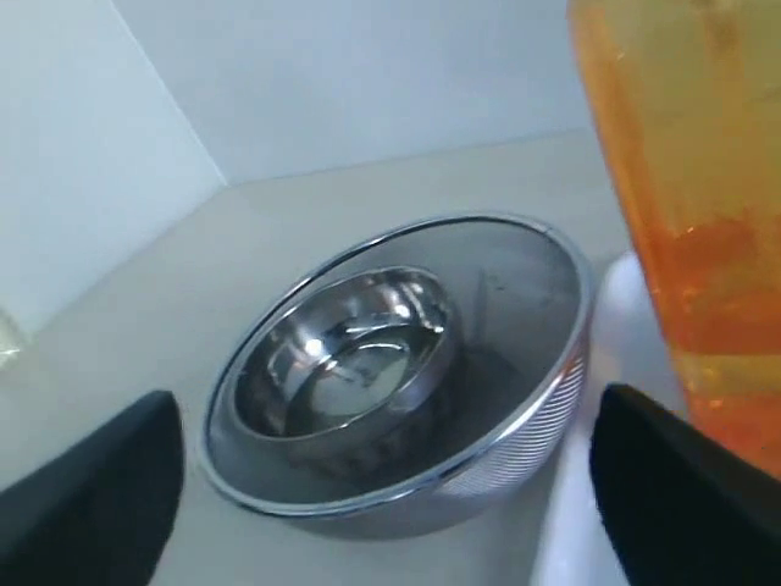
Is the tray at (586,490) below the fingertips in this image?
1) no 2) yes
2

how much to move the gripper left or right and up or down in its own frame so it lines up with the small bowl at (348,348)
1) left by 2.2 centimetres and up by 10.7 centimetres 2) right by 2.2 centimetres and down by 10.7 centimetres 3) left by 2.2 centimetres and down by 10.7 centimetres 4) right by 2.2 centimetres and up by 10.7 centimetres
3

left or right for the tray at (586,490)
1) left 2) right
2

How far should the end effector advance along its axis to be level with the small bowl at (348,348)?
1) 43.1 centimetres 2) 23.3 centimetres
2

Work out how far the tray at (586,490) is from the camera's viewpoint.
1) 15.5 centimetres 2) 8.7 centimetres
2

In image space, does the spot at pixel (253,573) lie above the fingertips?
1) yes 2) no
2

